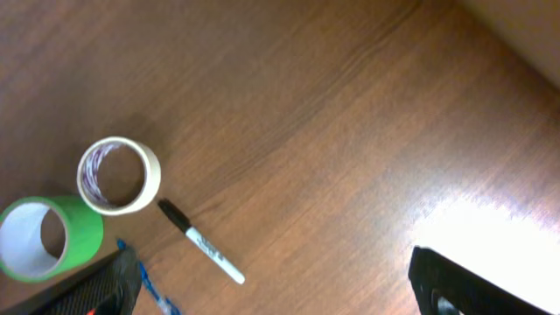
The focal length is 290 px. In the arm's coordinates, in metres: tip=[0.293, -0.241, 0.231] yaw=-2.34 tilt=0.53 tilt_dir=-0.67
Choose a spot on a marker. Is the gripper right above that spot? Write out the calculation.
Marker: pixel (171, 211)
Spot straight below the gripper: (289, 207)
Gap right in the picture ≈ -0.140 m
Gap up in the picture ≈ -0.006 m
Picture right, in the arm's axes = (cos(yaw), sin(yaw)) = (cos(-2.34), sin(-2.34)) = (-0.696, -0.718)
Picture up, in the arm's axes = (-sin(yaw), cos(yaw)) = (0.718, -0.696)
Move = gap right · picture right + gap up · picture up = -0.140 · (-0.696, -0.718) + (-0.006) · (0.718, -0.696) = (0.093, 0.105) m
Goal = tip + move = (0.293, -0.241) + (0.093, 0.105) = (0.386, -0.136) m
Length of the move = √(0.093² + 0.105²) = 0.140 m
Lined up (within 0.02 m)? 0.140 ≥ 0.02, so no
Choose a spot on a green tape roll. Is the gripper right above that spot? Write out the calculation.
Green tape roll: pixel (28, 263)
Spot straight below the gripper: (289, 207)
Gap right in the picture ≈ -0.292 m
Gap up in the picture ≈ -0.065 m
Picture right, in the arm's axes = (cos(yaw), sin(yaw)) = (cos(-2.34), sin(-2.34)) = (-0.696, -0.718)
Picture up, in the arm's axes = (-sin(yaw), cos(yaw)) = (0.718, -0.696)
Move = gap right · picture right + gap up · picture up = -0.292 · (-0.696, -0.718) + (-0.065) · (0.718, -0.696) = (0.157, 0.255) m
Goal = tip + move = (0.293, -0.241) + (0.157, 0.255) = (0.450, 0.014) m
Length of the move = √(0.157² + 0.255²) = 0.299 m
Lined up (within 0.02 m)? 0.299 ≥ 0.02, so no
